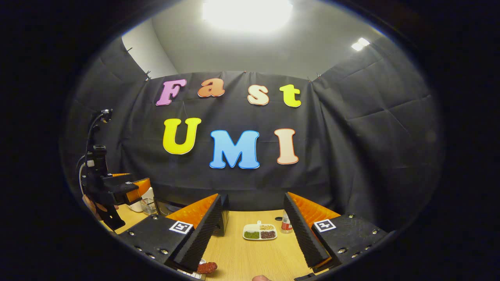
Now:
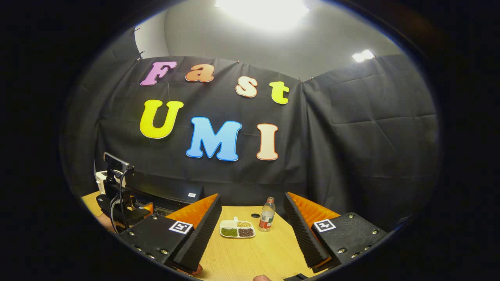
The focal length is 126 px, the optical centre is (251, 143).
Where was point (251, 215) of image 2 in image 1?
[275, 218]
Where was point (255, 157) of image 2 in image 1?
[275, 162]
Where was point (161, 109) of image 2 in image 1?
[180, 127]
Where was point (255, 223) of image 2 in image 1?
[277, 225]
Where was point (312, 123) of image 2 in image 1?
[328, 122]
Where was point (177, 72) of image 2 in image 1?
[189, 90]
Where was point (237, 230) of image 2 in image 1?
[260, 233]
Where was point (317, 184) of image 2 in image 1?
[340, 183]
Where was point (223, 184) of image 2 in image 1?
[247, 191]
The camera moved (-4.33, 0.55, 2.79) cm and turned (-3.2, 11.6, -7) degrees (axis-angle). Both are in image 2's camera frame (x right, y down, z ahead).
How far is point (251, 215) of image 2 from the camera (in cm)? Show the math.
In image 1: (275, 218)
Lens distortion: too large to triangulate
Depth by eye ~ 57.6 cm
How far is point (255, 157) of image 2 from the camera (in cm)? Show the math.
In image 1: (275, 162)
Lens distortion: small
Corrected for the turn = (275, 162) rotated by (3.2, -11.6, 7) degrees = (247, 156)
Disparity in x = 247 - 255 = -8 px, too small to triangulate
Depth by eye ~ 80.0 cm
